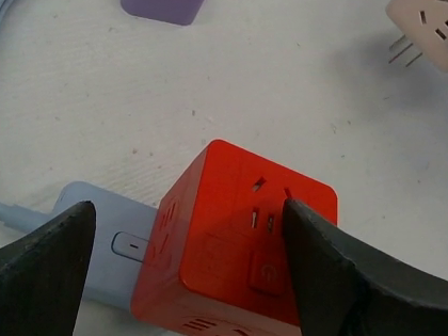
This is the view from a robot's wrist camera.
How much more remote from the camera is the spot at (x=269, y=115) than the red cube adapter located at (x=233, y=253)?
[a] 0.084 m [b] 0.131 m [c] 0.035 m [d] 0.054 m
[b] 0.131 m
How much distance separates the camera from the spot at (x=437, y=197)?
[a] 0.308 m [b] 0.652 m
[a] 0.308 m
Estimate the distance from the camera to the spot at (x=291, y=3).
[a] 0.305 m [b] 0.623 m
[a] 0.305 m
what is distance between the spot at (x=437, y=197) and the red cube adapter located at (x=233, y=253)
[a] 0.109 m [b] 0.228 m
[b] 0.228 m
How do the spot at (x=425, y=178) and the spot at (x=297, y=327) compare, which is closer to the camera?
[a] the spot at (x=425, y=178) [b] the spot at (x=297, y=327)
[b] the spot at (x=297, y=327)
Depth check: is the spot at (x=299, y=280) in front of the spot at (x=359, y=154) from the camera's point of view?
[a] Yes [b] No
[a] Yes
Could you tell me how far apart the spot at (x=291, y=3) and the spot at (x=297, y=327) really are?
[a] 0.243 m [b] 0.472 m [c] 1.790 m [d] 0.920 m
[a] 0.243 m
